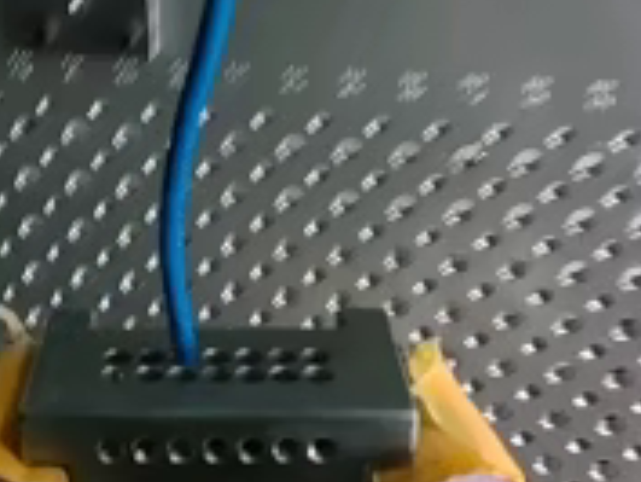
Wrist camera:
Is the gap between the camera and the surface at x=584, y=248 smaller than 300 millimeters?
nope
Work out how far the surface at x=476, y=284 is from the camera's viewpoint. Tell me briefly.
Around 400 millimeters.
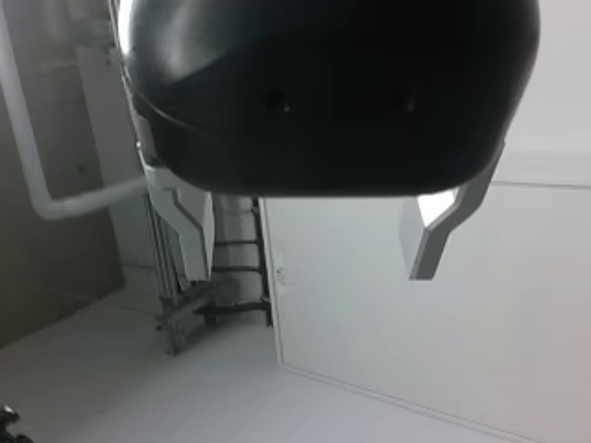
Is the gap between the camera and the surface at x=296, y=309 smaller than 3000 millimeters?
yep
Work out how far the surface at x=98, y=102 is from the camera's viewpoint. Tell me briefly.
Around 2407 millimeters.
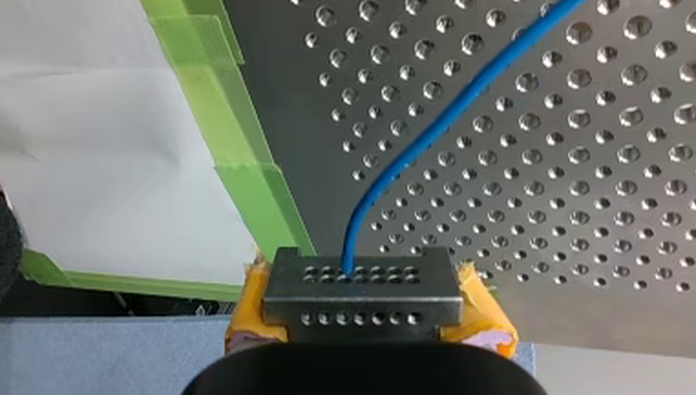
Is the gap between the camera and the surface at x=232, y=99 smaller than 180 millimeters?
nope
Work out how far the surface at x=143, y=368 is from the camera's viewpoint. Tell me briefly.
Around 497 millimeters.
